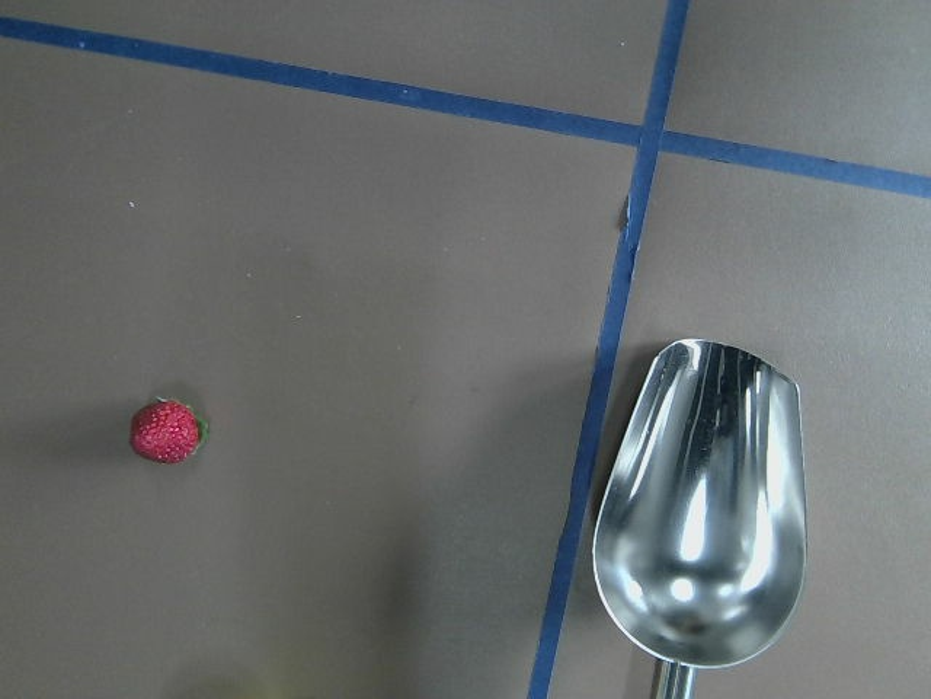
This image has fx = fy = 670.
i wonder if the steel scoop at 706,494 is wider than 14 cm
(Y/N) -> N
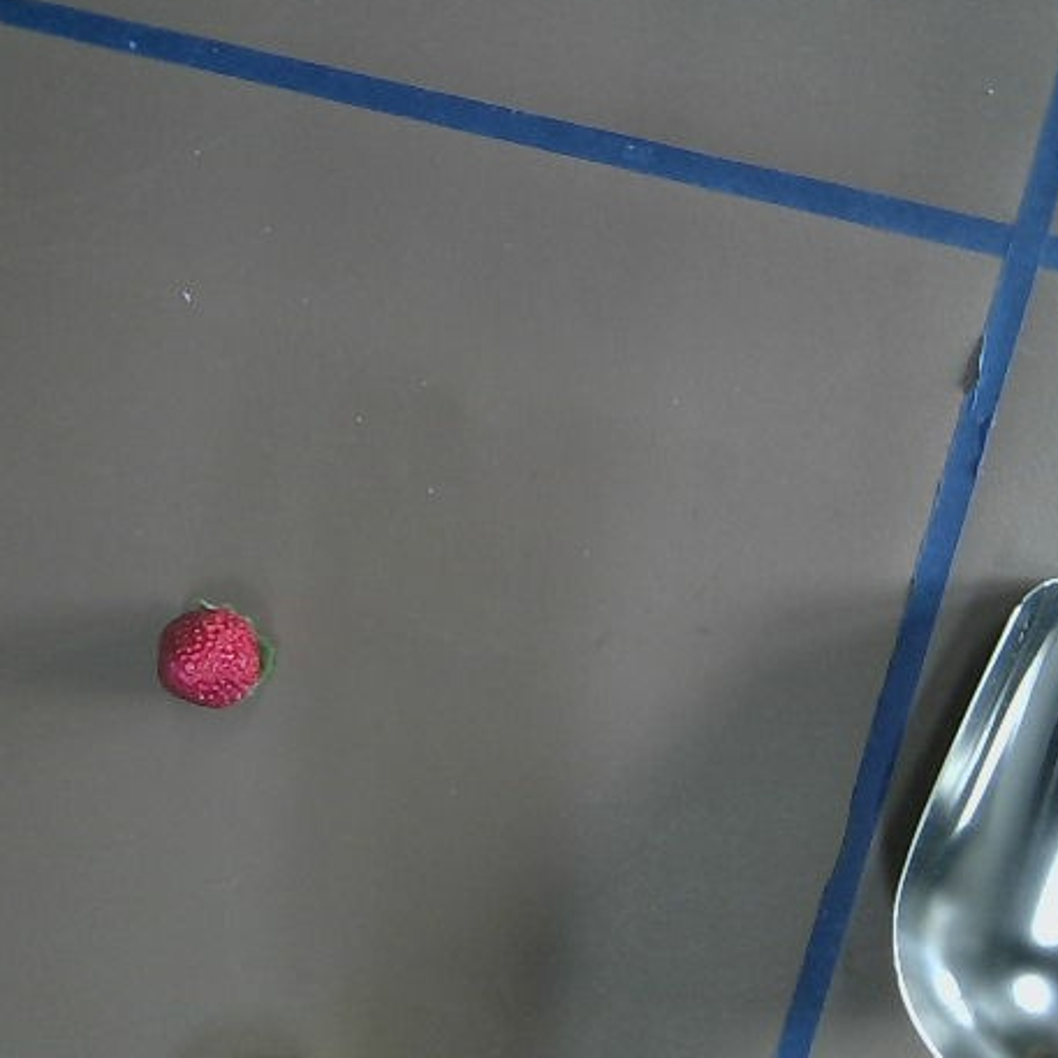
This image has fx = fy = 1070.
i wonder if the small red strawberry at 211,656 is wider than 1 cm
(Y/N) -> Y
